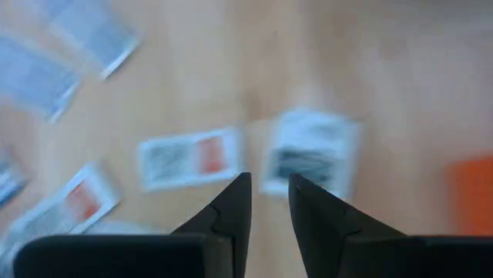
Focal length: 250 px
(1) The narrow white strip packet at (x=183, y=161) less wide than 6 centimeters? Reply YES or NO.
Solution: YES.
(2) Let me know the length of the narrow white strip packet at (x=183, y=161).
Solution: Around 6.3 centimeters, longest side.
